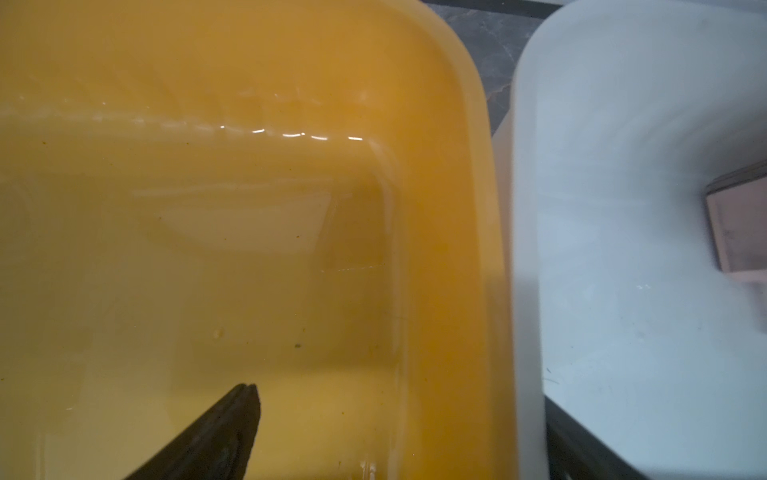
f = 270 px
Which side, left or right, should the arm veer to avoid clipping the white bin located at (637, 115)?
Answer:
Left.
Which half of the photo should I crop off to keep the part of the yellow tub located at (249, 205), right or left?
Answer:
Right.
